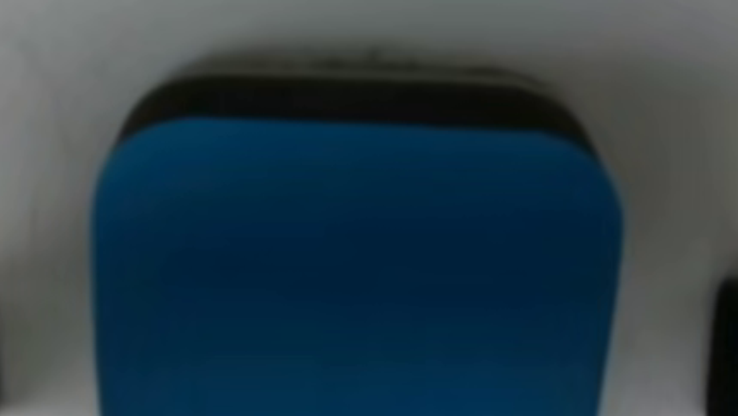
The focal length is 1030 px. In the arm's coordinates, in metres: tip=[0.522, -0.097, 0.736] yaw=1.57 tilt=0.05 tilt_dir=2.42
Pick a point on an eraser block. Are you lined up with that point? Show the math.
Eraser block: at (359, 298)
Spot straight below the gripper: (354, 345)
Gap right in the picture ~ 0.000 m
Gap up in the picture ~ 0.016 m
Picture right, in the arm's axes = (cos(yaw), sin(yaw)) = (cos(1.57), sin(1.57)) = (0.001, 1.000)
Picture up, in the arm's axes = (-sin(yaw), cos(yaw)) = (-1.000, 0.001)
Move = gap right * picture right + gap up * picture up = 0.000 * (0.001, 1.000) + 0.016 * (-1.000, 0.001) = (-0.016, 0.000) m
Goal = tip + move = (0.522, -0.097) + (-0.016, 0.000) = (0.506, -0.097) m
Distance to move = sqrt((-0.016)**2 + 0.000**2) = 0.016 m
Lined up (within 0.02 m)? 0.016 < 0.02, so yes
